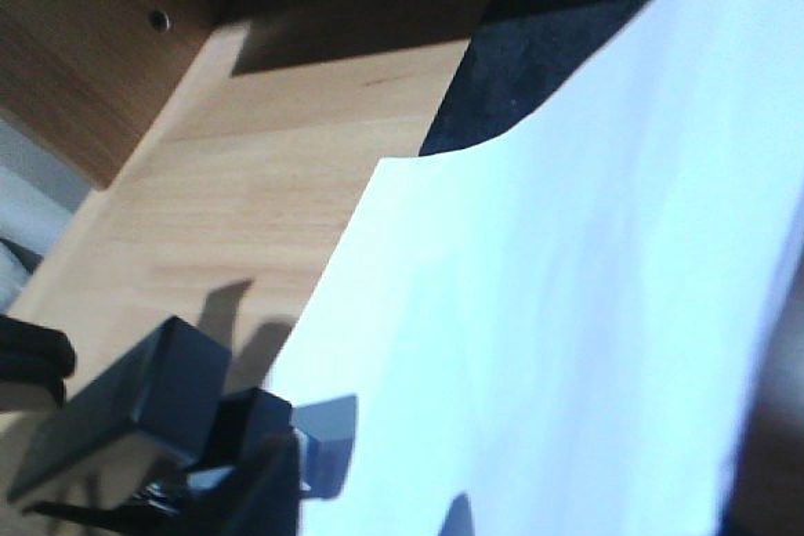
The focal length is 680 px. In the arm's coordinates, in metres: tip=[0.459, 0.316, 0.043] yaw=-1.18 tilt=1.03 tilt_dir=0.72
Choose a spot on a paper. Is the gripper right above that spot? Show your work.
Paper: pixel (544, 304)
Where the gripper would land: (523, 533)
Error right in the picture: about 0.008 m
Error up in the picture: about 0.062 m
Picture right, in the arm's axes = (cos(yaw), sin(yaw)) = (cos(-1.18), sin(-1.18)) = (0.381, -0.925)
Picture up, in the arm's axes = (-sin(yaw), cos(yaw)) = (0.925, 0.381)
Move = error right * picture right + error up * picture up = 0.008 * (0.381, -0.925) + 0.062 * (0.925, 0.381) = (0.060, 0.016) m
Target = tip + move = (0.459, 0.316) + (0.060, 0.016) = (0.519, 0.332) m
Distance to move = sqrt(0.060^2 + 0.016^2) = 0.062 m
Lined up (within 0.02 m)? 0.062 >= 0.02, so no
